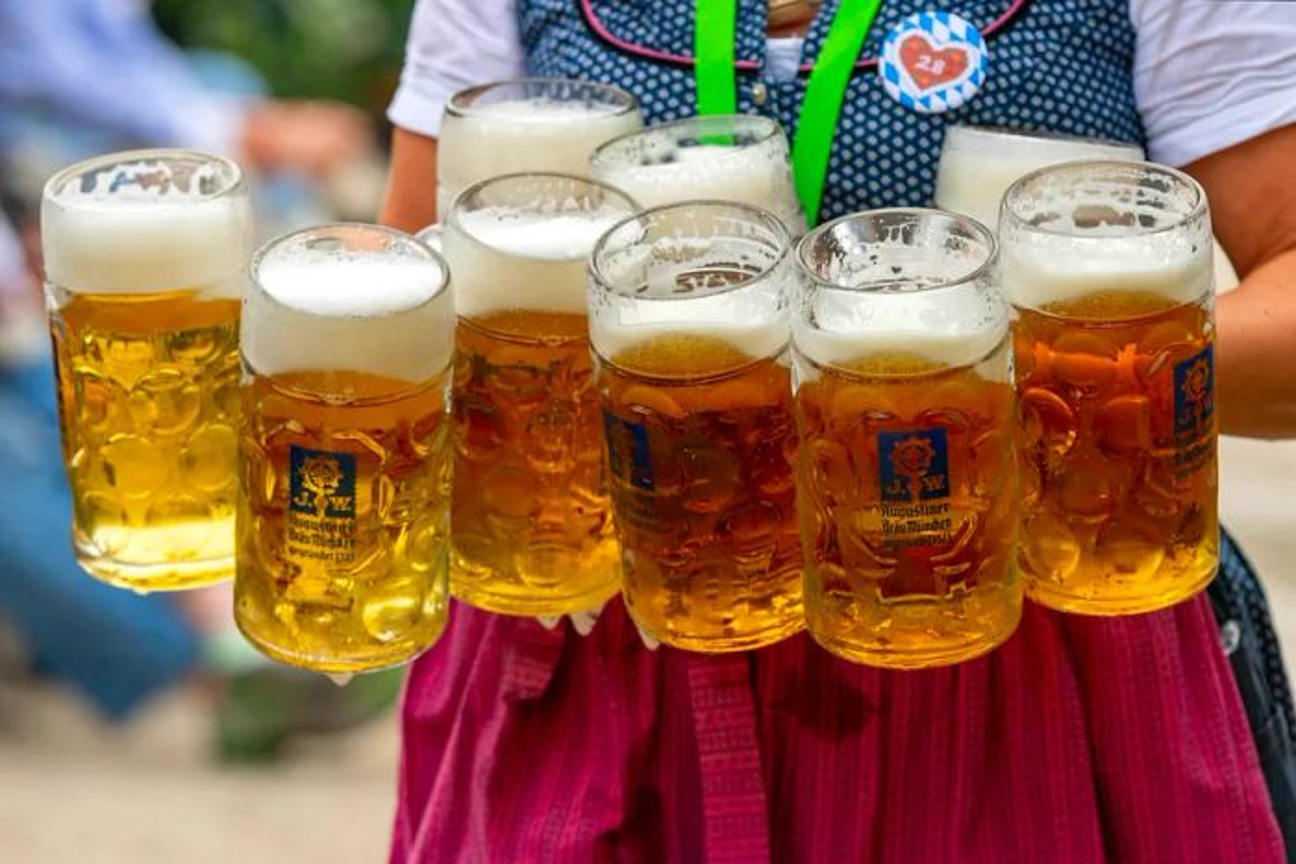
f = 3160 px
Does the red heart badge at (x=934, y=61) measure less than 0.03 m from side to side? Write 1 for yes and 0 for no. 0
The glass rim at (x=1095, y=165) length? Approx. 0.09 m
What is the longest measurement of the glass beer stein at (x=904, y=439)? Approx. 0.20 m
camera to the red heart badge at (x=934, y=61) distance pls Approx. 1.65 m
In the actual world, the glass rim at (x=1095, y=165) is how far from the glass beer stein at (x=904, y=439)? Approx. 0.18 m
